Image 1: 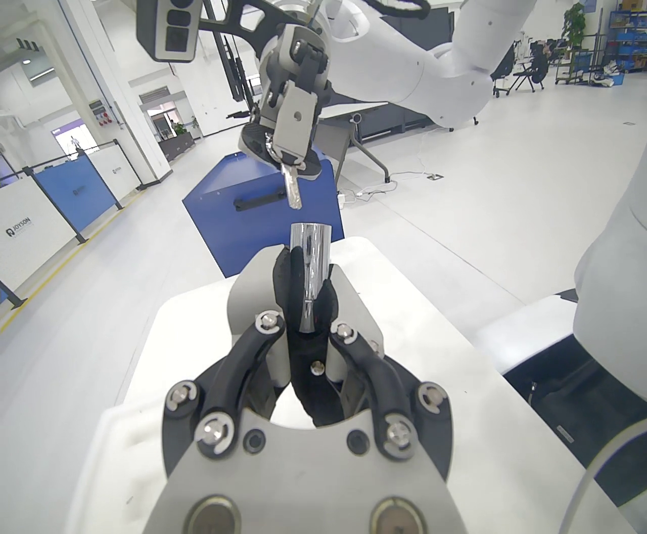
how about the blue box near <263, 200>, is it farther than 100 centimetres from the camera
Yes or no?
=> no
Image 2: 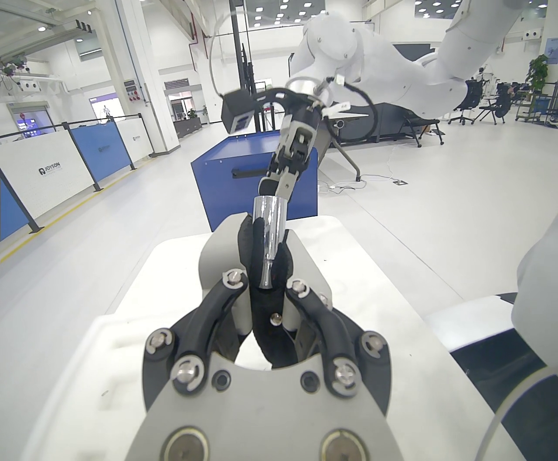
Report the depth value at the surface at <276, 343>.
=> Seen from the camera, the surface at <276, 343> lies at a depth of 10.7 centimetres.
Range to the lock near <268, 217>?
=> The photo places the lock near <268, 217> at a depth of 12.3 centimetres.
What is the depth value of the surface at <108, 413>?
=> From the viewpoint of this photo, the surface at <108, 413> is 25.3 centimetres away.
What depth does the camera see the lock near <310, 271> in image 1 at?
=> The z-distance from the camera to the lock near <310, 271> in image 1 is 12.2 centimetres.
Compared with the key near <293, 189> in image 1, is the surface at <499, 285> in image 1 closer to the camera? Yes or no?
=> no
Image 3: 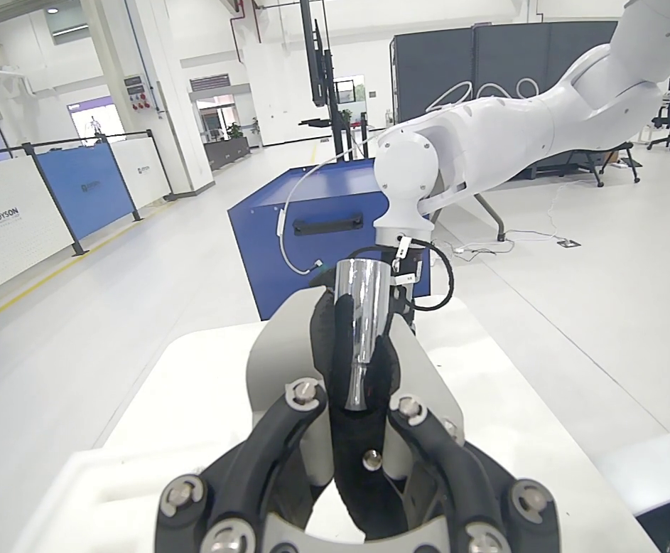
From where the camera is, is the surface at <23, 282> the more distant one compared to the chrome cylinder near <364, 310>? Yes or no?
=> yes
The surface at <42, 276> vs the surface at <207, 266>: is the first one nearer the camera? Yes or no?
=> no
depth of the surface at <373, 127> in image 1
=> The surface at <373, 127> in image 1 sits 401.6 centimetres from the camera.
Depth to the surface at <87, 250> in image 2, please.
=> The camera sees the surface at <87, 250> in image 2 at a depth of 192.7 centimetres.
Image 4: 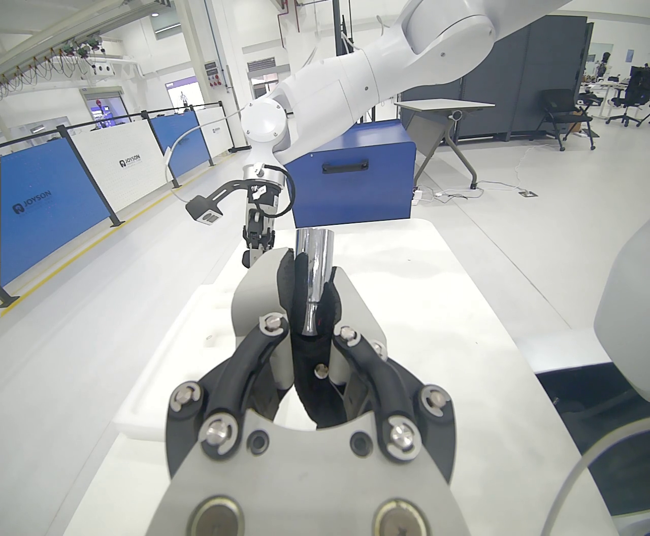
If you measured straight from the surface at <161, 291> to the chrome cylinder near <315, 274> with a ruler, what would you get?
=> Straight-line distance, the surface at <161, 291> to the chrome cylinder near <315, 274>: 191.8 centimetres.
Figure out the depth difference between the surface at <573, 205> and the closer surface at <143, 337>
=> Behind the surface at <143, 337>, at a greater camera distance, sits the surface at <573, 205>, by 48.9 centimetres.
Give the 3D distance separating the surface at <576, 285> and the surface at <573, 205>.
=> Measured in 3D, the distance from the surface at <576, 285> to the surface at <573, 205> is 117.6 centimetres.
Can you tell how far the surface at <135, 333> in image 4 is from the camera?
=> The distance from the camera to the surface at <135, 333> in image 4 is 140.2 centimetres.
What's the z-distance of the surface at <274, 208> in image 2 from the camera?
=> The z-distance from the camera to the surface at <274, 208> in image 2 is 12.6 centimetres.
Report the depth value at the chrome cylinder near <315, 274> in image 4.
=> Measured from the camera, the chrome cylinder near <315, 274> in image 4 is 12.1 centimetres away.
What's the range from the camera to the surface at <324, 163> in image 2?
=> The depth of the surface at <324, 163> in image 2 is 339.0 centimetres.
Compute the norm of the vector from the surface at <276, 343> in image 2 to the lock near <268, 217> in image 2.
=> Taking depth into account, the surface at <276, 343> in image 2 and the lock near <268, 217> in image 2 are 6.8 centimetres apart.
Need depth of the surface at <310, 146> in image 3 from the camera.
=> Relative to the camera, the surface at <310, 146> in image 3 sits at a depth of 740.4 centimetres.
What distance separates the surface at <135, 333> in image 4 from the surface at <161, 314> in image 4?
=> The straight-line distance between the surface at <135, 333> in image 4 and the surface at <161, 314> in image 4 is 17.5 centimetres.
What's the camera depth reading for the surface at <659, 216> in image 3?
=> From the lens, the surface at <659, 216> in image 3 is about 259.2 centimetres away.
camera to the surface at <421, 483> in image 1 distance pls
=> Measured from the camera, the surface at <421, 483> in image 1 is 5.1 centimetres away.
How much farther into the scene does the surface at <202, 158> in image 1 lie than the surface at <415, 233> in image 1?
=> Compared with the surface at <415, 233> in image 1, the surface at <202, 158> in image 1 is farther from the lens by 423.9 centimetres.
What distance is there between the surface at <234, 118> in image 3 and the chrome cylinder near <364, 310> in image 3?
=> In the real scene, the surface at <234, 118> in image 3 and the chrome cylinder near <364, 310> in image 3 are separated by 791.2 centimetres, point to point.
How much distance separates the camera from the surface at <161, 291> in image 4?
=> The camera's distance to the surface at <161, 291> in image 4 comes out to 171.0 centimetres.
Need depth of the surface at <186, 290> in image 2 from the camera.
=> In camera coordinates, the surface at <186, 290> in image 2 has a depth of 48.4 centimetres.
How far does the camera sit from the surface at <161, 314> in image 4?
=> The surface at <161, 314> in image 4 sits 151.3 centimetres from the camera.
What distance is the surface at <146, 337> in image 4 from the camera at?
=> The surface at <146, 337> in image 4 lies at roughly 136.9 centimetres from the camera.
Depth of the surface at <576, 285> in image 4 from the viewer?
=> The estimated depth of the surface at <576, 285> in image 4 from the camera is 121.1 centimetres.
